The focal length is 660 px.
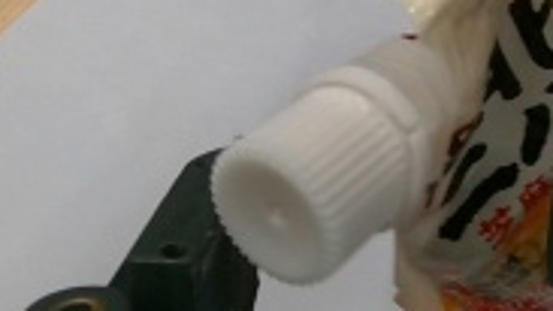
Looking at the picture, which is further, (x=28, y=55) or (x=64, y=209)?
(x=28, y=55)

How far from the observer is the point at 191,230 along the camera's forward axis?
8.0cm

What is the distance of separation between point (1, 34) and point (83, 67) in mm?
78

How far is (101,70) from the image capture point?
0.409 metres

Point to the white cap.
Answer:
[330, 176]

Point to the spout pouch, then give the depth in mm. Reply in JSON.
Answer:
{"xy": [542, 98], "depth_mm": 116}

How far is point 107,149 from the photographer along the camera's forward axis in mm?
368

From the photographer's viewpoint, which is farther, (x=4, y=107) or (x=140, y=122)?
(x=4, y=107)

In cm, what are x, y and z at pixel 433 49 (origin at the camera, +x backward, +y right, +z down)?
(-8.9, 2.2, -1.5)

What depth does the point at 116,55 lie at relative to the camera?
41.6 centimetres

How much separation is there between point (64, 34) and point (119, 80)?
6.6cm

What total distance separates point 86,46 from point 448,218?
13.74 inches

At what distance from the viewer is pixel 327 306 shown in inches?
11.20

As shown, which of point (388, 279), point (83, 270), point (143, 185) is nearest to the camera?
point (388, 279)

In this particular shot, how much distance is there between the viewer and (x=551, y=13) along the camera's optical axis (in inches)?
4.15

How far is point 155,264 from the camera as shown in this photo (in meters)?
0.074

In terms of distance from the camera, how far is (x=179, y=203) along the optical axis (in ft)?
0.289

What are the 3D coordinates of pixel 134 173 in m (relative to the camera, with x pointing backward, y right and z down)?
(-0.353, -0.074, 0.010)
